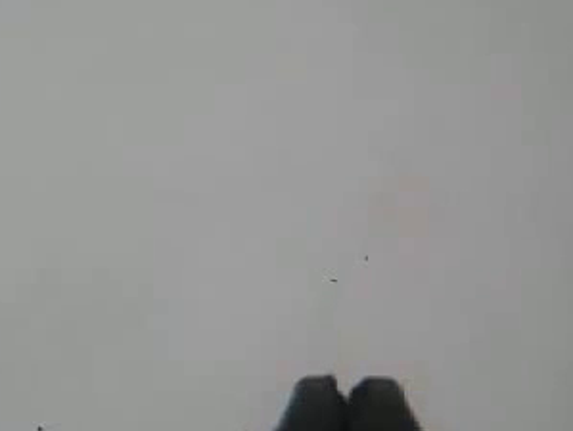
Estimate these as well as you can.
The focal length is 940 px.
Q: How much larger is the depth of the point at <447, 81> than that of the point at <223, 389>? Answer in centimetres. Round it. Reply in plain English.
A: Roughly 12 cm.
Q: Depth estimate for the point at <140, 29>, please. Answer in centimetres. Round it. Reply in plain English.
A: 47 cm, roughly.
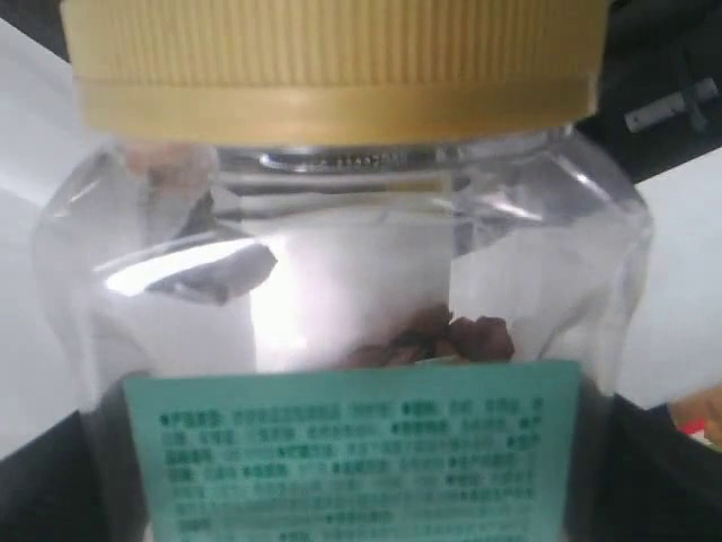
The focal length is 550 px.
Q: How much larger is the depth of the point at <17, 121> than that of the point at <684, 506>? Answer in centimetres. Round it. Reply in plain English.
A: Roughly 30 cm.
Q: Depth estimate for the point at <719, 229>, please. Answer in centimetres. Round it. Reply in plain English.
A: 57 cm, roughly.
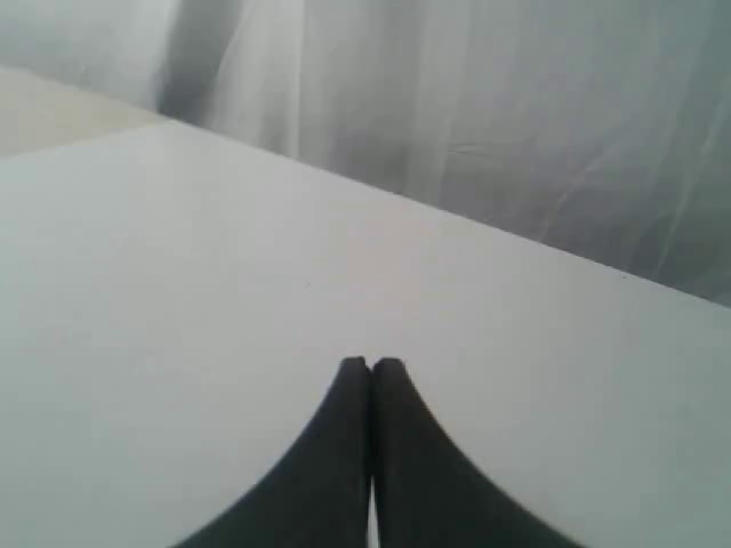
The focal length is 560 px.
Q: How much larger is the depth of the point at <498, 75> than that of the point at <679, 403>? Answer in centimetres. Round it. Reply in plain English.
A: Roughly 25 cm.
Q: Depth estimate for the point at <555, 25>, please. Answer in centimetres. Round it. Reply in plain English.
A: 67 cm, roughly.
